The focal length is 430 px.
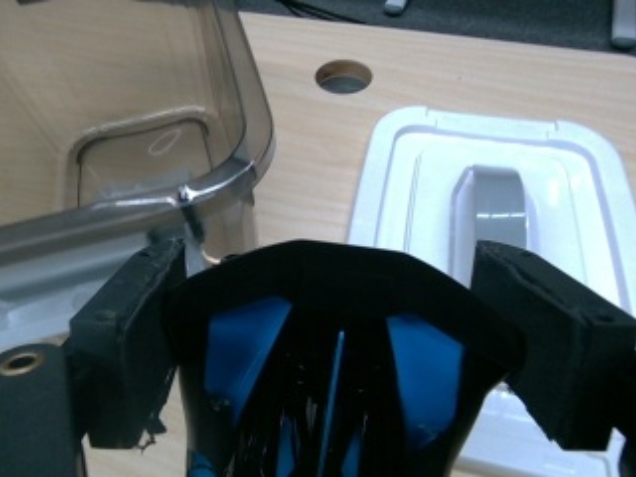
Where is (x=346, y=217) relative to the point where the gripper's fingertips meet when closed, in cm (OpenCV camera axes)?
(1.7, -2.3, 18.0)

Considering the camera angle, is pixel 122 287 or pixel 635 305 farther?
pixel 635 305

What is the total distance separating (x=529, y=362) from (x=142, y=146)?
0.323m

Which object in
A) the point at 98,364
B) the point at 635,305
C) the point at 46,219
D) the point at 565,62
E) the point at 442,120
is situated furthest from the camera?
the point at 565,62

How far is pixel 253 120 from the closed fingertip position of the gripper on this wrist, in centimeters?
7.1

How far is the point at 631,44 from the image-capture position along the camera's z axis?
1.429m

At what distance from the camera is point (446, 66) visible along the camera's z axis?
0.383m

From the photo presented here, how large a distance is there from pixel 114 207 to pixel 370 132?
24.1cm

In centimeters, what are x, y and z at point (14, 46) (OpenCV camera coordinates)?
(-20.2, -12.8, 27.3)

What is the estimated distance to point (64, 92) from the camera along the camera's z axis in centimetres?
31.3

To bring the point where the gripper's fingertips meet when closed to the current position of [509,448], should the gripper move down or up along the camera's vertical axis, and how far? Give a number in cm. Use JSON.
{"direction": "down", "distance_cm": 9.2}

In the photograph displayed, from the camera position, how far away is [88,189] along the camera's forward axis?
308 millimetres

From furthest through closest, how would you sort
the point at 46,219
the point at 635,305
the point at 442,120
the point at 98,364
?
the point at 442,120
the point at 635,305
the point at 46,219
the point at 98,364

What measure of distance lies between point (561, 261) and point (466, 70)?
194 mm

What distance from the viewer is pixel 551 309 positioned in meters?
0.072

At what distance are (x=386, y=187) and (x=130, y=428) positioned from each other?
0.256 metres

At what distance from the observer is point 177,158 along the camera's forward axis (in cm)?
32.4

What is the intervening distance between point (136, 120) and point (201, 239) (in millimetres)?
247

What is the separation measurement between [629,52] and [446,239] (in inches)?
62.32

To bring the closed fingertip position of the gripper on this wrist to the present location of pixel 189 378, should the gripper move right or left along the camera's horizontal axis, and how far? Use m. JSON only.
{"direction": "left", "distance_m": 0.026}

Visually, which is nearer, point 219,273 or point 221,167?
point 219,273

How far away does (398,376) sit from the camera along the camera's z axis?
7.7cm

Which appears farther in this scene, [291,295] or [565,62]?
[565,62]

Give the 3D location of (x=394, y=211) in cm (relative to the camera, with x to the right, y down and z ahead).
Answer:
(5.0, -1.8, 29.2)

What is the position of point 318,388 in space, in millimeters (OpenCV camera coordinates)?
(0, 28, 81)

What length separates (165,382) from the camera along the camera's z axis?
0.079 m

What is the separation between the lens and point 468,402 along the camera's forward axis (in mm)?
79
